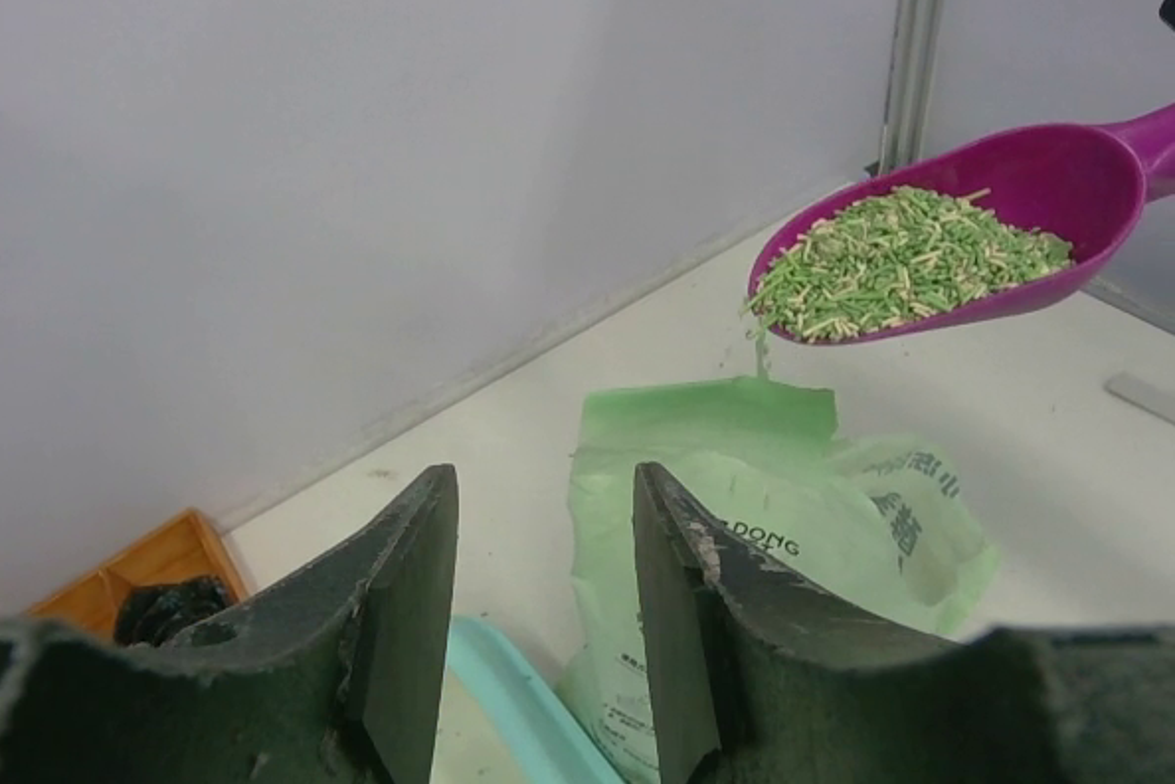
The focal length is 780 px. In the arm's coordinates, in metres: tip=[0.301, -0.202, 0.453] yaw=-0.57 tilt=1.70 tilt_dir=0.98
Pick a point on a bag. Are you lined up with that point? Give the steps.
Bag: at (869, 517)
Where the gripper would land if it went straight down: below the picture
Gap right in the picture ≈ 0.107 m
Gap up in the picture ≈ 0.100 m
Picture right, in the arm's axes = (cos(yaw), sin(yaw)) = (cos(-0.57), sin(-0.57)) = (0.842, -0.540)
Picture up, in the arm's axes = (-sin(yaw), cos(yaw)) = (0.540, 0.842)
Move = gap right × picture right + gap up × picture up = 0.107 × (0.842, -0.540) + 0.100 × (0.540, 0.842) = (0.144, 0.026) m
Goal = tip + move = (0.301, -0.202) + (0.144, 0.026) = (0.445, -0.176) m
Length of the move = √(0.144² + 0.026²) = 0.146 m
Lined up (within 0.02 m)? 0.146 ≥ 0.02, so no
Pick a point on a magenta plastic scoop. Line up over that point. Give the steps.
Magenta plastic scoop: at (1081, 183)
Where the gripper would land if it went straight down: below the picture
Gap right in the picture ≈ 0.166 m
Gap up in the picture ≈ 0.122 m
Picture right, in the arm's axes = (cos(yaw), sin(yaw)) = (cos(-0.57), sin(-0.57)) = (0.842, -0.540)
Picture up, in the arm's axes = (-sin(yaw), cos(yaw)) = (0.540, 0.842)
Move = gap right × picture right + gap up × picture up = 0.166 × (0.842, -0.540) + 0.122 × (0.540, 0.842) = (0.206, 0.013) m
Goal = tip + move = (0.301, -0.202) + (0.206, 0.013) = (0.507, -0.189) m
Length of the move = √(0.206² + 0.013²) = 0.206 m
Lined up before moving (within 0.02 m)? 0.206 ≥ 0.02, so no
